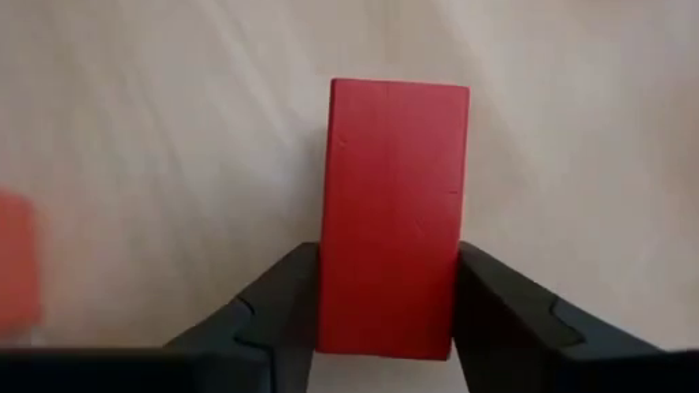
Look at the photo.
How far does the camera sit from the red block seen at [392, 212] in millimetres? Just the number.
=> 95
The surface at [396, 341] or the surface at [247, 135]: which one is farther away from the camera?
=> surface at [247, 135]
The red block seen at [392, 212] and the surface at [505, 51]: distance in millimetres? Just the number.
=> 84
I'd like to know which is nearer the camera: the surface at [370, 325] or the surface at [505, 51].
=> surface at [370, 325]
